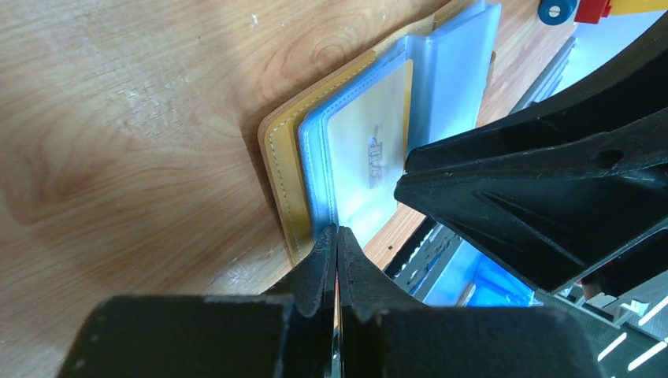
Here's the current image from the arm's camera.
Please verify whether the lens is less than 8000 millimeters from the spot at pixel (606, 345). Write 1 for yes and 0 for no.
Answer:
1
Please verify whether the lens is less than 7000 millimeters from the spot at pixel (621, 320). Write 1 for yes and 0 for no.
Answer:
1
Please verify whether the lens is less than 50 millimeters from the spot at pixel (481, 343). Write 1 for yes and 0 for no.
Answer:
1
